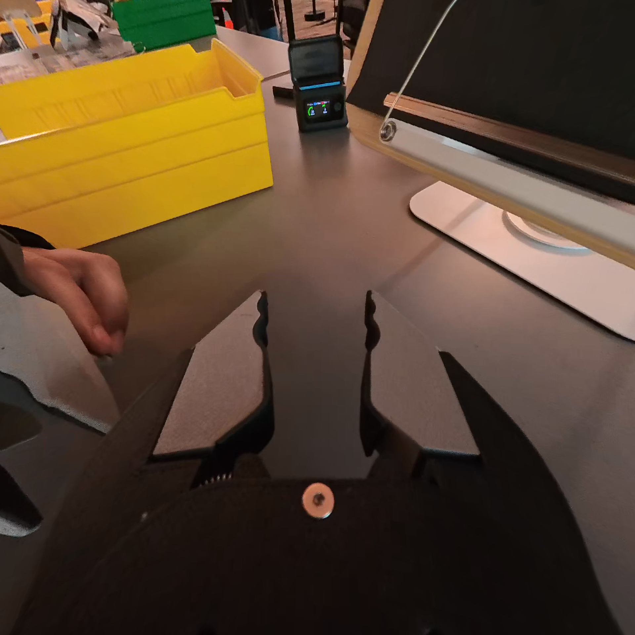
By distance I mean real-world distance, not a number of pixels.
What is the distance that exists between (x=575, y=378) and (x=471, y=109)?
175mm

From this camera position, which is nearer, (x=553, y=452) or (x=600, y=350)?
(x=553, y=452)

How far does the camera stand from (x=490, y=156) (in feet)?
0.496

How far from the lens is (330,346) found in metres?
0.195

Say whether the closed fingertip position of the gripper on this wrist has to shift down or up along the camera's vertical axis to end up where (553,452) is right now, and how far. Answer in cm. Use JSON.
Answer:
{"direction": "down", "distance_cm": 8.8}

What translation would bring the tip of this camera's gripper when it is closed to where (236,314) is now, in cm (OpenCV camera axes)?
(-3.3, 1.3, -4.2)

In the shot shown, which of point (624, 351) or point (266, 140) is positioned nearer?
point (624, 351)

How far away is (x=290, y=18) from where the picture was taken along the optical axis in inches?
127.21

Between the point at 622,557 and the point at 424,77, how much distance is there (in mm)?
276

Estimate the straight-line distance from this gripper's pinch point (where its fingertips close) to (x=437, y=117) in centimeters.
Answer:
13.5

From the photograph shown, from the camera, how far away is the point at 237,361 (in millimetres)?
87

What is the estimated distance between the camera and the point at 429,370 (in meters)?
0.084

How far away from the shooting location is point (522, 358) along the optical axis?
0.177 metres

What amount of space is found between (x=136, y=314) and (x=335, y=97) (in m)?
0.375

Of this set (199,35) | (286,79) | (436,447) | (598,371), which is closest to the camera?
(436,447)

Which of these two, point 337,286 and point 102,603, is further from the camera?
point 337,286

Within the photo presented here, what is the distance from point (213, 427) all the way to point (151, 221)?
30.8 centimetres

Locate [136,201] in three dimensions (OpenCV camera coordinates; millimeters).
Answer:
(-184, -119, 272)

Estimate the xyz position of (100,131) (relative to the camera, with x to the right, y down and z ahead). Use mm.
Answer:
(-178, -153, 218)

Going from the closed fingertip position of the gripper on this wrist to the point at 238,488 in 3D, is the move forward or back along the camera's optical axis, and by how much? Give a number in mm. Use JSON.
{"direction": "back", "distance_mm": 101}

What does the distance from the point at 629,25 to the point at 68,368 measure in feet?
0.871

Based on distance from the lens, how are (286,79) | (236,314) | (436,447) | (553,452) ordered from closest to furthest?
1. (436,447)
2. (236,314)
3. (553,452)
4. (286,79)

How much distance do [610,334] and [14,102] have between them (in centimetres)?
63.2

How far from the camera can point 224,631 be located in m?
0.036

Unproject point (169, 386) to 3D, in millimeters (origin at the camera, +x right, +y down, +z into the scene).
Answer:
(-43, 20, 78)

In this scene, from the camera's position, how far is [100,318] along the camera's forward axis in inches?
5.57

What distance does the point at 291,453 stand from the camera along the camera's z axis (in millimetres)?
157
